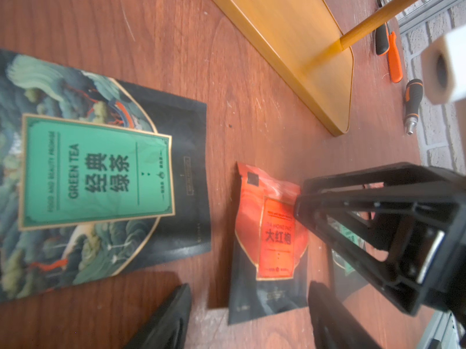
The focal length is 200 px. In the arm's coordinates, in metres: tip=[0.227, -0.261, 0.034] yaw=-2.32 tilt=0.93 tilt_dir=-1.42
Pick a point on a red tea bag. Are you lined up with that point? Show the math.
Red tea bag: at (273, 239)
Spot straight below the gripper: (224, 280)
Gap right in the image ≈ 0.035 m
Gap up in the image ≈ 0.020 m
Image right, in the arm's axes = (cos(yaw), sin(yaw)) = (cos(-2.32), sin(-2.32)) = (-0.681, -0.732)
Image up, in the arm's axes = (-sin(yaw), cos(yaw)) = (0.732, -0.681)
Move = gap right · image right + gap up · image up = 0.035 · (-0.681, -0.732) + 0.020 · (0.732, -0.681) = (-0.009, -0.039) m
Goal = tip + move = (0.227, -0.261) + (-0.009, -0.039) = (0.218, -0.300) m
Length of the move = √((-0.009)² + (-0.039)²) = 0.040 m
Lined up (within 0.02 m)? 0.040 ≥ 0.02, so no
